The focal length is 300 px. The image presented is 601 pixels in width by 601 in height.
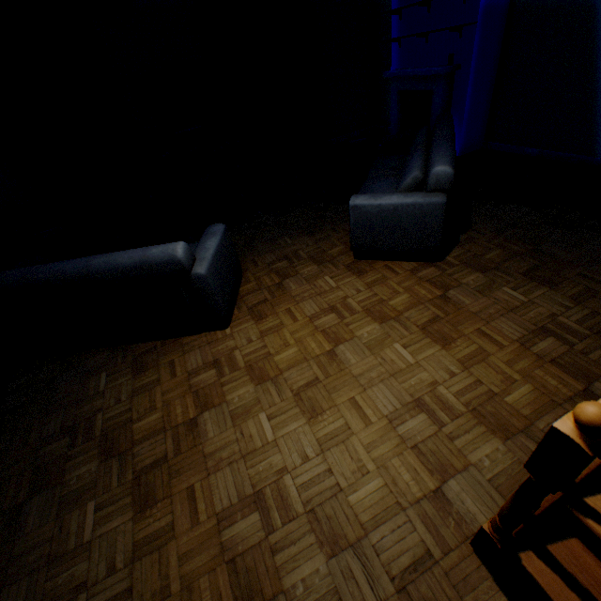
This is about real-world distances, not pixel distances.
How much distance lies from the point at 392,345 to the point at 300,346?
31.6 inches

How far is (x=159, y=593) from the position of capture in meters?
1.61

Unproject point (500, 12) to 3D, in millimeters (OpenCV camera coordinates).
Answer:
(3039, -4363, 4555)

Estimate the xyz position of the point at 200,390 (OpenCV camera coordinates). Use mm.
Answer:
(-861, 772, 2588)

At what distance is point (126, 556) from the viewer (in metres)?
1.76

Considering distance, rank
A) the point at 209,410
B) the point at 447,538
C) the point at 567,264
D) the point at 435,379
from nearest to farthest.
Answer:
the point at 447,538
the point at 435,379
the point at 209,410
the point at 567,264

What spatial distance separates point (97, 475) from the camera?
217 cm

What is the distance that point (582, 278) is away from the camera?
2.77m

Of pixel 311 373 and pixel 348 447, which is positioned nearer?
pixel 348 447

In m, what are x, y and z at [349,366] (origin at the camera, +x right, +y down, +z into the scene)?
(0.41, 0.55, 2.49)

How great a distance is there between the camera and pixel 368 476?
1852 mm

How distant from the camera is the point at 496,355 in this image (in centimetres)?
233

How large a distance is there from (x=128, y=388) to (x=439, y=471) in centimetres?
261

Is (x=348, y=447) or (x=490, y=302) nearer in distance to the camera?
(x=348, y=447)

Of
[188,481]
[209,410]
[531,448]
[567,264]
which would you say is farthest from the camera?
[567,264]

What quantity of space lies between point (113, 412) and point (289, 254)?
262 cm

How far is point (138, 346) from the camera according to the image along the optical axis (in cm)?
318

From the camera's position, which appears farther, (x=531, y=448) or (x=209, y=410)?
(x=209, y=410)

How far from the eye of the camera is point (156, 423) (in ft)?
7.91

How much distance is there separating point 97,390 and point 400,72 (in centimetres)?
698

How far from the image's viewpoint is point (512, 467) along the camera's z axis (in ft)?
5.75

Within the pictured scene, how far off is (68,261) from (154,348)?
1.10 metres

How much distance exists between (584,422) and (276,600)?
1659 mm
